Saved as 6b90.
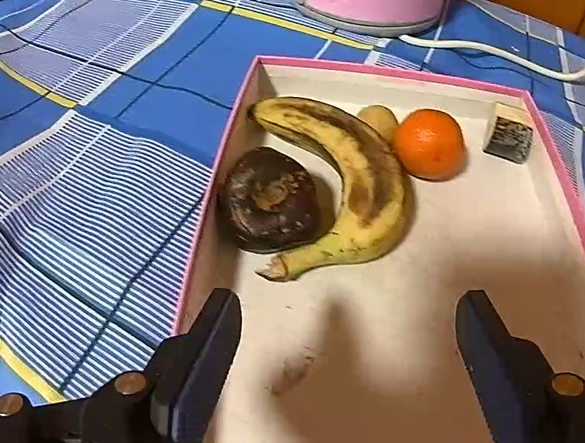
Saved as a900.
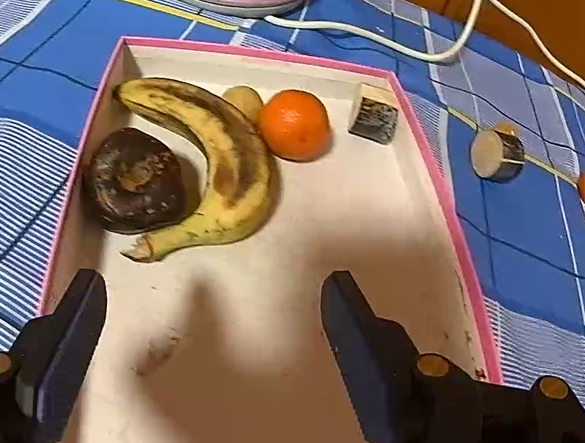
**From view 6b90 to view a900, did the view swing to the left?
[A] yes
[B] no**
B

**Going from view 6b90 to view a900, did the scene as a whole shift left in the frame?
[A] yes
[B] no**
A

